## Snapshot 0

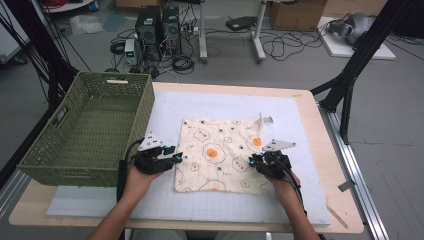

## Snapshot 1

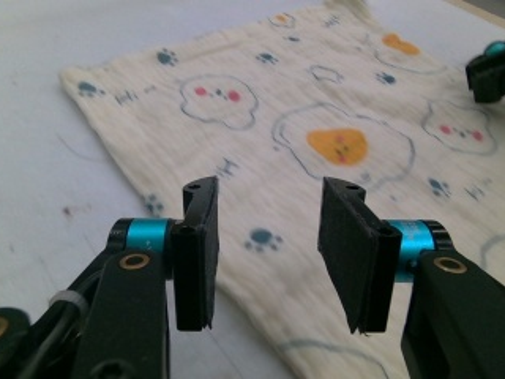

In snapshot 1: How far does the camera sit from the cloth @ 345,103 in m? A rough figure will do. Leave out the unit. 0.25
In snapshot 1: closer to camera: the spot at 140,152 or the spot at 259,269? spot at 259,269
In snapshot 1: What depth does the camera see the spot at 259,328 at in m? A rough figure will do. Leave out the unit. 0.14
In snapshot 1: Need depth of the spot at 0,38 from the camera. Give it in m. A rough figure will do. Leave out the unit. 0.24
